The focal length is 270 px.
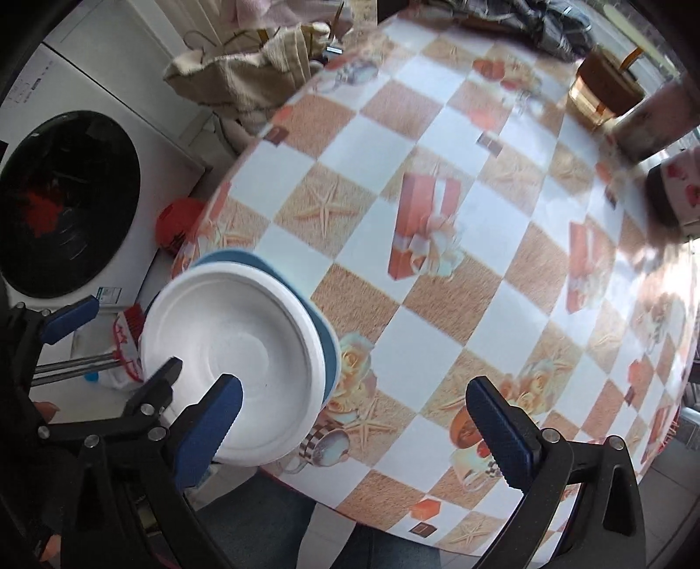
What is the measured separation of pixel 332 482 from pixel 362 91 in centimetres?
40.9

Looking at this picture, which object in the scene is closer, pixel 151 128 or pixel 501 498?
pixel 501 498

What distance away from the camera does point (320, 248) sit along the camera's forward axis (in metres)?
0.23

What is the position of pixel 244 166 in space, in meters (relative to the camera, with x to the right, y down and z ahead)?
(-0.107, -0.134, 0.239)

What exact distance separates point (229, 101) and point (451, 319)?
470 mm

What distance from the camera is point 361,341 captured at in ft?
0.76

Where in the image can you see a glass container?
(606, 90)

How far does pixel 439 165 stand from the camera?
0.23 metres

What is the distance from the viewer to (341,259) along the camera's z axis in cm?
23.3

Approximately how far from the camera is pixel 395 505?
21.5 cm

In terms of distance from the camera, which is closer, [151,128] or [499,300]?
[499,300]

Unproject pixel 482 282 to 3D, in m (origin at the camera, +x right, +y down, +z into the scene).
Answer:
(0.123, -0.015, 0.227)

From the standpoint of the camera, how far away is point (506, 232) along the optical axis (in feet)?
0.74

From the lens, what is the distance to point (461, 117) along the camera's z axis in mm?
227

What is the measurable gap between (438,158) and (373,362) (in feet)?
0.67

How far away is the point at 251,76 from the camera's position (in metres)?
0.29

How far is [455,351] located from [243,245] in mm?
216
